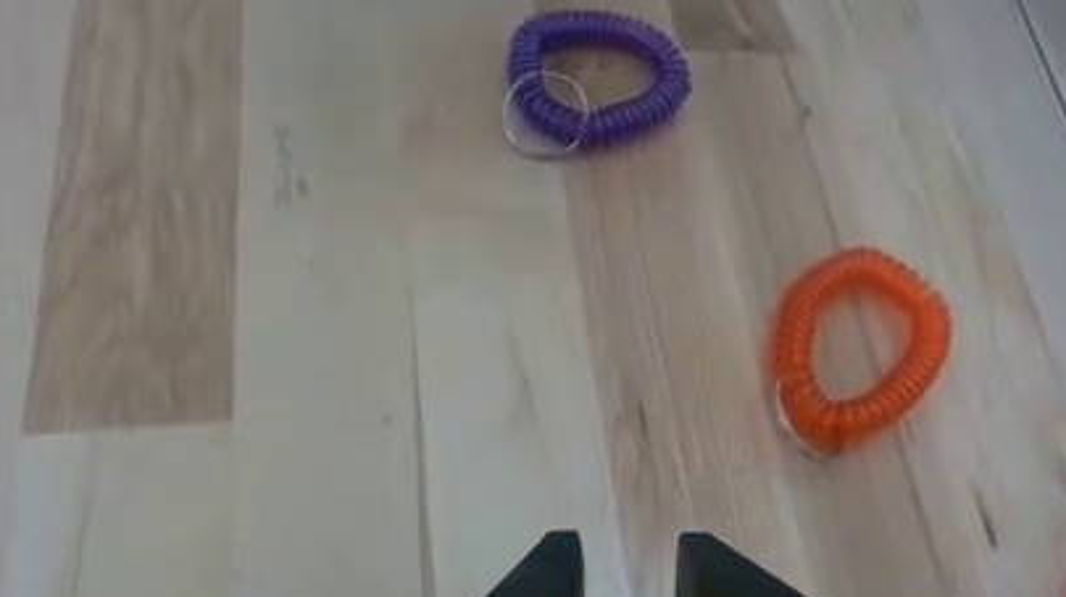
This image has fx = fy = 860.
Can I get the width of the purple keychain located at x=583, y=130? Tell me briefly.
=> About 53 mm across.
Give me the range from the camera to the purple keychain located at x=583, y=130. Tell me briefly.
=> 240 mm or so.
